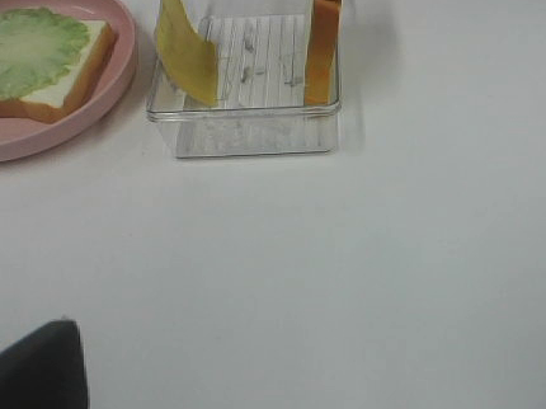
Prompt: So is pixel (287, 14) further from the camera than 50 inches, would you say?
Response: no

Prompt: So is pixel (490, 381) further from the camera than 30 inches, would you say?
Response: no

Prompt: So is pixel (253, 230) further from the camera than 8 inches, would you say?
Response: yes

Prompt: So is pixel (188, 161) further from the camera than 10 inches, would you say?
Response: yes

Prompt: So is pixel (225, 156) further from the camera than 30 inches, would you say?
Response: no

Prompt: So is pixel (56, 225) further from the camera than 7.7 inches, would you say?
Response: yes

